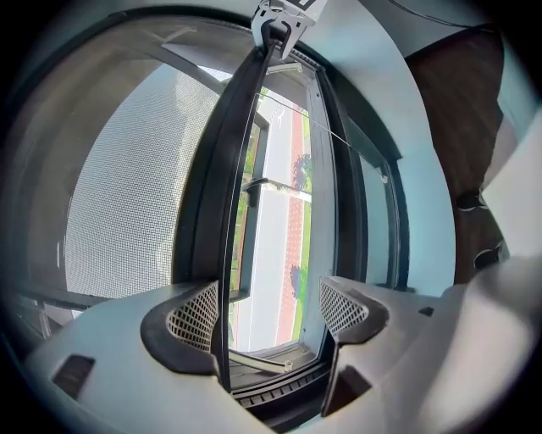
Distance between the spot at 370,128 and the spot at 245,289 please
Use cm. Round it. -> 96 centimetres.
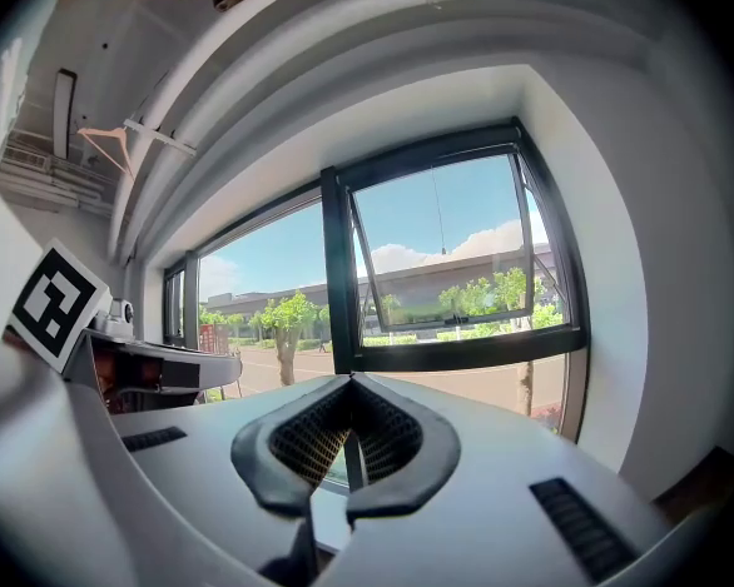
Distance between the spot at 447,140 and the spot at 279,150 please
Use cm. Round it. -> 71 centimetres.
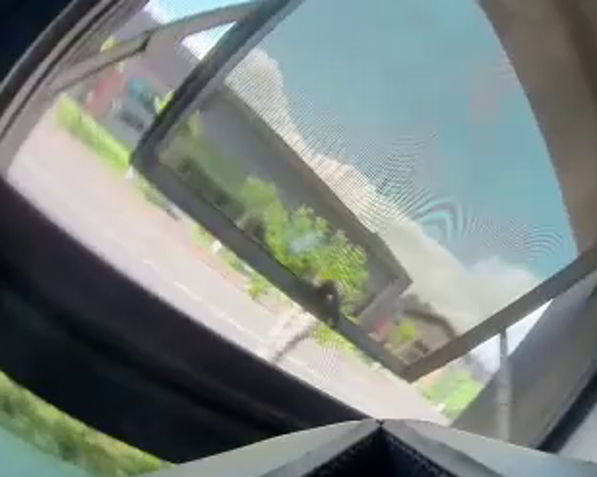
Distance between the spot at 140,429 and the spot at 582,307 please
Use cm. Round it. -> 80 centimetres.
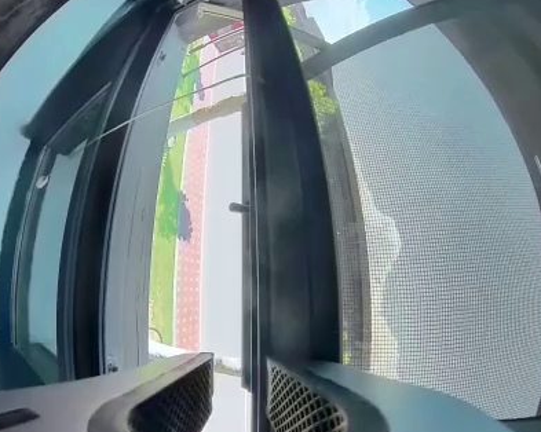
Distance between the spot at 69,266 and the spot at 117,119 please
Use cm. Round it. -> 18 centimetres.
